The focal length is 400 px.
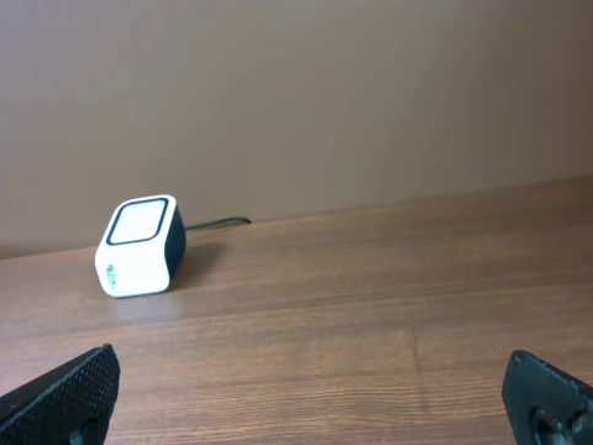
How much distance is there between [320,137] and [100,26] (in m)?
0.33

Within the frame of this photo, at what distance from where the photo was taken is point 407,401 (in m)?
0.29

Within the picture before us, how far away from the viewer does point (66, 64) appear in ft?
1.82

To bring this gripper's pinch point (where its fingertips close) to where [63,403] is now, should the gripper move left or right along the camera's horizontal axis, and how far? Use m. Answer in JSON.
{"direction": "left", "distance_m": 0.047}

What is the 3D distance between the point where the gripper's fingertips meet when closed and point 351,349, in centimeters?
27.4

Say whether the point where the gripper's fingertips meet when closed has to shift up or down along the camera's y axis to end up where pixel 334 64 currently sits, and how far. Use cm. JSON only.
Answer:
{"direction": "up", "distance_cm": 24.6}

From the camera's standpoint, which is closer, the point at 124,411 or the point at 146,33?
the point at 124,411

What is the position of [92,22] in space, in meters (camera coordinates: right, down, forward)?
(-0.266, -0.261, 0.529)

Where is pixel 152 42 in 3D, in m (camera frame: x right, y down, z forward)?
(-0.190, -0.238, 0.535)

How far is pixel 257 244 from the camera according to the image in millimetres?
574

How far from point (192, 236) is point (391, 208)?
0.31 m

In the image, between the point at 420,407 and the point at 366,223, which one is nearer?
the point at 420,407

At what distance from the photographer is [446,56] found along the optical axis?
52.3cm

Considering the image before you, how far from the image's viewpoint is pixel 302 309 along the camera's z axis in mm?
419

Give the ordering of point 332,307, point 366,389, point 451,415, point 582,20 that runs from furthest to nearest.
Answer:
point 582,20
point 332,307
point 366,389
point 451,415

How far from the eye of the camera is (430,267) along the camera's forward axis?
17.55 inches

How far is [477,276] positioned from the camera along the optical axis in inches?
16.39

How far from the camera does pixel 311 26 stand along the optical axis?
516mm

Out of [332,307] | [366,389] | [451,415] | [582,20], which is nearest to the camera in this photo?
[451,415]

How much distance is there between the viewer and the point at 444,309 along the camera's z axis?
0.38 meters

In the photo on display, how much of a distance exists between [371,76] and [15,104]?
506 mm

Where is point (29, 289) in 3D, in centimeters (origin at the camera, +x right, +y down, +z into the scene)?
(-37.5, 9.5, 57.4)

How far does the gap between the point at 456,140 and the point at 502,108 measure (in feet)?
0.24

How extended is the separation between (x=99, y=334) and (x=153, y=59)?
0.36 m

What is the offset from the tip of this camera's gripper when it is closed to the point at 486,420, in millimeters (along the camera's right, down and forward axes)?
(126, 101, 173)

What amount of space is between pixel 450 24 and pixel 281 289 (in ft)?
1.31

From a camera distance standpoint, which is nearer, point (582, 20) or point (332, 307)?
point (332, 307)
